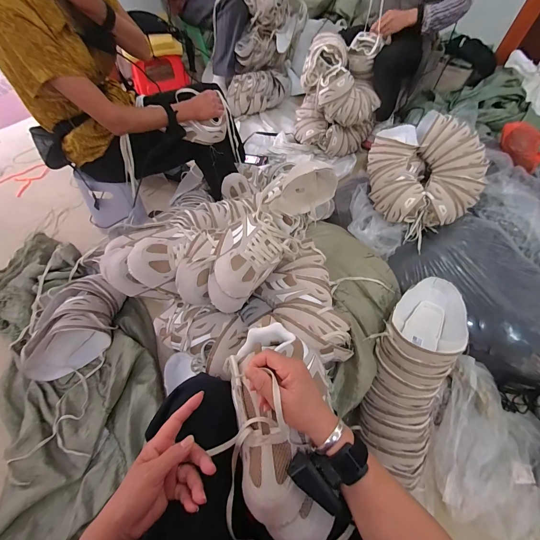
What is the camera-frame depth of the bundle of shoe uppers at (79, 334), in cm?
82.6
